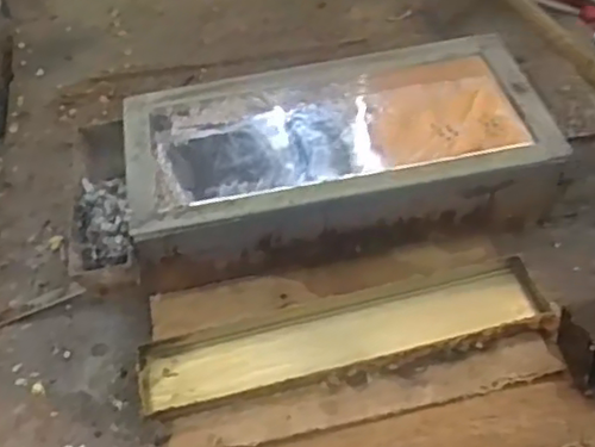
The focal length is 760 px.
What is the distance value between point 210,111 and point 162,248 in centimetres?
14.1

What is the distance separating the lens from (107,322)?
59.9 cm

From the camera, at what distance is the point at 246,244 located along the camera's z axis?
566mm

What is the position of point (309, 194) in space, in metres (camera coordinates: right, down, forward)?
(0.009, -0.021, 0.558)

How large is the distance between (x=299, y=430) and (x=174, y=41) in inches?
20.26

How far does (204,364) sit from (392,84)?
0.916 feet

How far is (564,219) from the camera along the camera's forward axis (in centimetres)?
63.9

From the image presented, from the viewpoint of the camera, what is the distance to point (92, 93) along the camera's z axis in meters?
0.793

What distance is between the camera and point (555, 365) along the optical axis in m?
0.536

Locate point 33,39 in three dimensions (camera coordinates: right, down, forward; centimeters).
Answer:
(-30.9, -21.5, 87.7)

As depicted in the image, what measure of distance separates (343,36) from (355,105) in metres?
0.258

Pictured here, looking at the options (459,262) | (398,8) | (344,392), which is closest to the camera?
(344,392)

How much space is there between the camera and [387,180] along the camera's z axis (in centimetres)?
56.3

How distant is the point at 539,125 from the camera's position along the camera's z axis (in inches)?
23.17

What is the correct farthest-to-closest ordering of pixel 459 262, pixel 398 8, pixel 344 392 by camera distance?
pixel 398 8, pixel 459 262, pixel 344 392

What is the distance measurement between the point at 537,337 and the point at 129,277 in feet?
0.983

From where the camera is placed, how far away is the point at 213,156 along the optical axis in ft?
1.953

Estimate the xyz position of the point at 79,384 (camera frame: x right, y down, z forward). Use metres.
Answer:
(-0.162, 0.119, 0.558)

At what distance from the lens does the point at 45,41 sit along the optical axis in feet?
2.875

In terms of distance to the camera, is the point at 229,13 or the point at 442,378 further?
the point at 229,13

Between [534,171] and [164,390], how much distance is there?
31.7 cm

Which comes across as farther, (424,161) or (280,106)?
(280,106)
